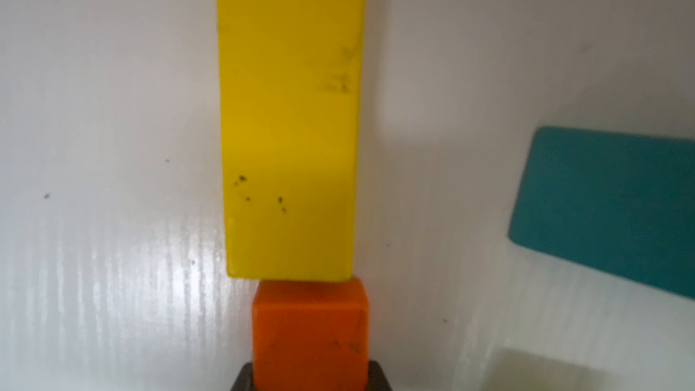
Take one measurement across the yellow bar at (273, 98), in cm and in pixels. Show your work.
True size ~ 3.0 cm
Edge pixels: (221, 98), (358, 98)
Size in pixels = 358 - 221 = 137 px
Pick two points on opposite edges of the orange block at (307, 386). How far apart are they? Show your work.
True size ~ 2.7 cm
Edge pixels: (256, 387), (365, 385)
Size in pixels = sqrt((365 - 256)**2 + (387 - 385)**2) = 109 px
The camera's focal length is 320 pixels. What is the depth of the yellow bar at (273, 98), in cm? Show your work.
Depth = focal length * true size / size in pixels = 320 * 3.0 / 137 = 7.0 cm
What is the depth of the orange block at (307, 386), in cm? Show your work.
Depth = focal length * true size / size in pixels = 320 * 2.7 / 109 = 7.9 cm
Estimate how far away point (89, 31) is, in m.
0.080
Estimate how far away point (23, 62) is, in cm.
8.1
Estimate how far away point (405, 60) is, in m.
0.084
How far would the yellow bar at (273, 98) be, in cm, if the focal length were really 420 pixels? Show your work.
Depth = focal length * true size / size in pixels = 420 * 3.0 / 137 = 9.2 cm
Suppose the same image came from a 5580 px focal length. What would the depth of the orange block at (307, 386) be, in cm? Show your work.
Depth = focal length * true size / size in pixels = 5580 * 2.7 / 109 = 138.2 cm
